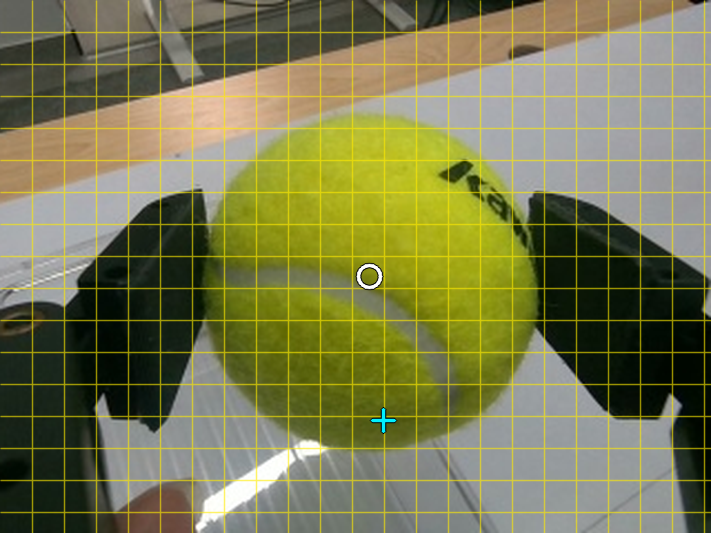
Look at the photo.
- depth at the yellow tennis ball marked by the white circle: 2.5 inches
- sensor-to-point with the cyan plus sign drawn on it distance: 2.9 inches
